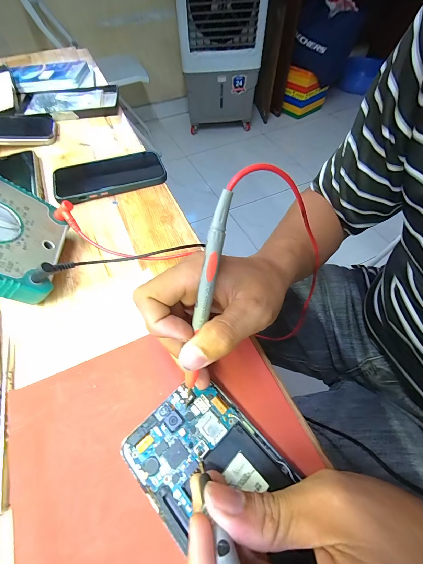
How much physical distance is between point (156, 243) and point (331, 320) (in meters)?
0.307

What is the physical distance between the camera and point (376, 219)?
1.045 feet

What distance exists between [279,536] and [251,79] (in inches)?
81.02

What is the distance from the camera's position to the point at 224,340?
0.140 m

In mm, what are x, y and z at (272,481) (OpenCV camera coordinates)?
(40, 131, 158)

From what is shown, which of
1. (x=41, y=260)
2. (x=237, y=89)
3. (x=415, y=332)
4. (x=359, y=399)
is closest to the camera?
(x=41, y=260)

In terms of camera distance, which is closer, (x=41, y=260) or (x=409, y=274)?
(x=41, y=260)

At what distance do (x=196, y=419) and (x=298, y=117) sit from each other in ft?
8.000

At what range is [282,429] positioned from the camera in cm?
17.7

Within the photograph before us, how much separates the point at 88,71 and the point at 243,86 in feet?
4.652

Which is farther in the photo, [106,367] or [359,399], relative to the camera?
[359,399]

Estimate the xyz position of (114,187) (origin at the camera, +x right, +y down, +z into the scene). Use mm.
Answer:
(-130, -125, 327)

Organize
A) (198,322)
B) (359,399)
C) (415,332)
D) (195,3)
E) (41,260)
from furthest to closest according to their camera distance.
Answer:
(195,3), (359,399), (415,332), (41,260), (198,322)

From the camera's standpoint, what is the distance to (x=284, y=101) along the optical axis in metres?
1.936

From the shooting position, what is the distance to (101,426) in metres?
0.176

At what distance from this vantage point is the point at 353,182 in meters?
0.292

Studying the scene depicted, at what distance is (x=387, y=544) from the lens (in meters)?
0.095

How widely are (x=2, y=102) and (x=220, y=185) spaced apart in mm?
1477

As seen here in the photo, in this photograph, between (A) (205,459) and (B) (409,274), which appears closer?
(A) (205,459)

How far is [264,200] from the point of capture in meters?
1.434

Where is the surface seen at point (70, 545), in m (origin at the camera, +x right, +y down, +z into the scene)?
(-0.085, 0.159, 0.142)

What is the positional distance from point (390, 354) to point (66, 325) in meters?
0.395

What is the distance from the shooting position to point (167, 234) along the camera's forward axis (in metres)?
0.293
